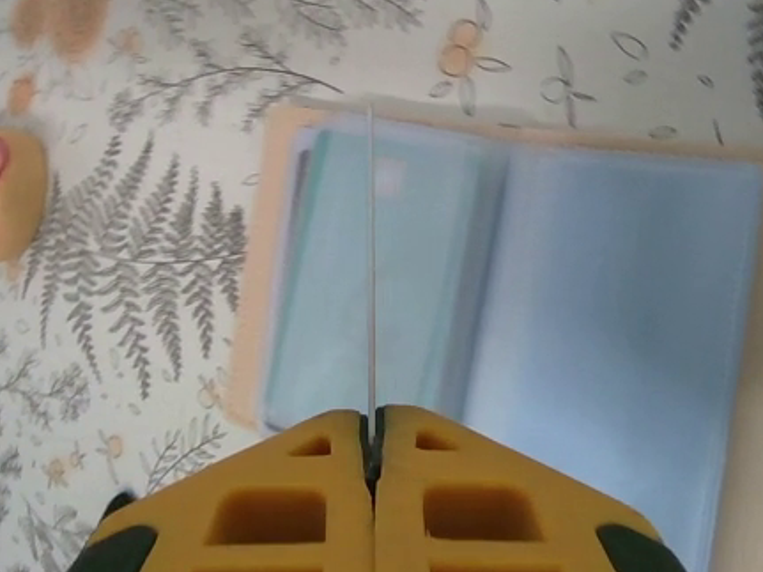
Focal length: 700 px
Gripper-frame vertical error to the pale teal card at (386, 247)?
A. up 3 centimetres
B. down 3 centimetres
B. down 3 centimetres
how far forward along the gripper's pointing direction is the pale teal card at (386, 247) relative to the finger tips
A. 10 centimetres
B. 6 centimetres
A. 10 centimetres
